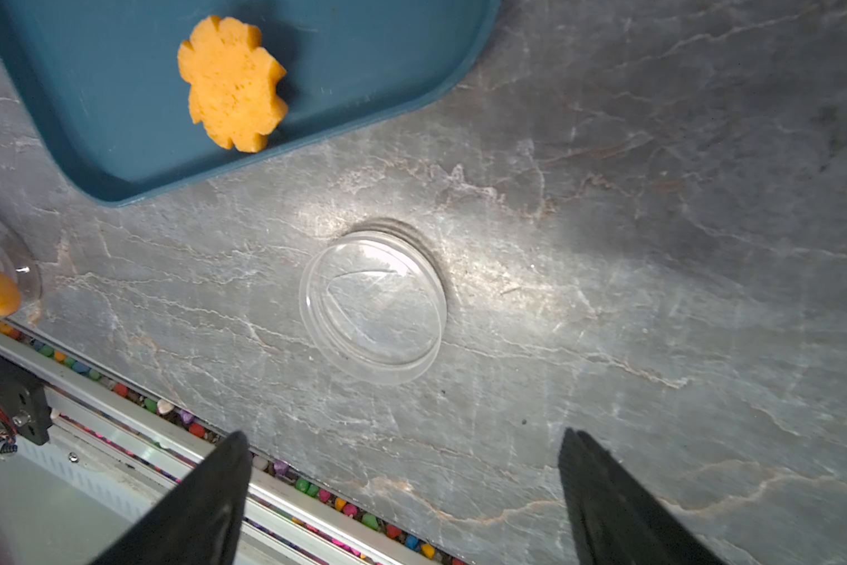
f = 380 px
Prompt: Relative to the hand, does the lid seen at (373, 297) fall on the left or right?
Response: left

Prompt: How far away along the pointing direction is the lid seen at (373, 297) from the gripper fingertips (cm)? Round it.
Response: 8

